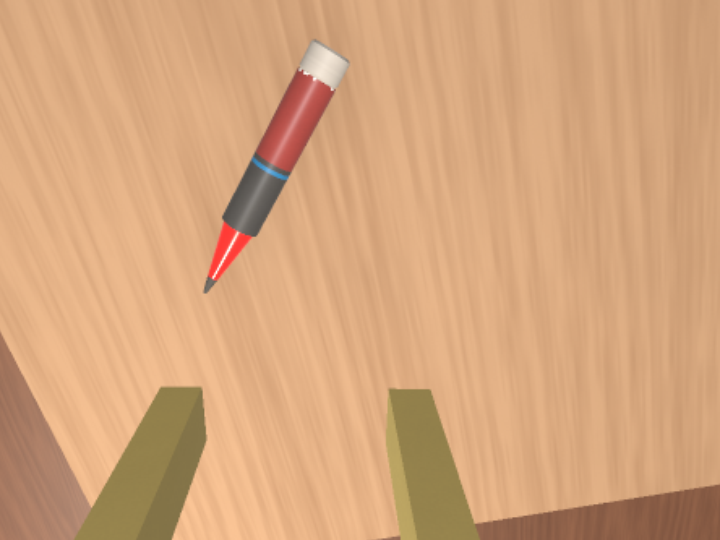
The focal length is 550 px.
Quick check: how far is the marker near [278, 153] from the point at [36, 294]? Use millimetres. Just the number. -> 144
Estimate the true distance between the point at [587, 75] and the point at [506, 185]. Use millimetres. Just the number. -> 53
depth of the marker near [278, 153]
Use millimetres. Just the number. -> 230
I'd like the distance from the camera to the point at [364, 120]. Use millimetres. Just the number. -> 245
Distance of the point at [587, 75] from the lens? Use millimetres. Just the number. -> 243
